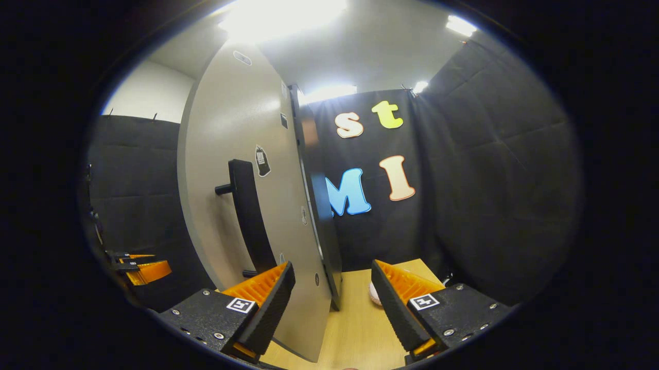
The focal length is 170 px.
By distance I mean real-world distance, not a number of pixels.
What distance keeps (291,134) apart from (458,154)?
81.7 centimetres

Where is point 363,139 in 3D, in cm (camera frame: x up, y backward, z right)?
(36.9, -101.0, 21.5)

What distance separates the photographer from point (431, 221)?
85.5 centimetres

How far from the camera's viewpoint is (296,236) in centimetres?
31.3

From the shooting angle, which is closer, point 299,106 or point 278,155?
point 278,155

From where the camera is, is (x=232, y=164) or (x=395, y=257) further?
(x=395, y=257)

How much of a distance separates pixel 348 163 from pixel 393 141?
33.9 centimetres

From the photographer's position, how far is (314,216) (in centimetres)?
42.8

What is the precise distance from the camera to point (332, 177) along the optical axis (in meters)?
0.98

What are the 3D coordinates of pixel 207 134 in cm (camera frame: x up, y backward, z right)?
(6.2, -12.3, -12.3)

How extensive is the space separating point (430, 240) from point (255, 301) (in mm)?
1065

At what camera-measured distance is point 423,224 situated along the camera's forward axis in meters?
0.86

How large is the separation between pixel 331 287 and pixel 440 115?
1117 mm

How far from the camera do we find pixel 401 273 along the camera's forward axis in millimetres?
104

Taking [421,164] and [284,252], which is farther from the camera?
[421,164]

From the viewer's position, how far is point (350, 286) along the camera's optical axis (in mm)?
613

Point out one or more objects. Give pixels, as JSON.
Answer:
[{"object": "light grey cabinet door", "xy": [242, 169]}, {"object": "long black bar handle", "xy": [249, 216]}]

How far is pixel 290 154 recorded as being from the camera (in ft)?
1.22
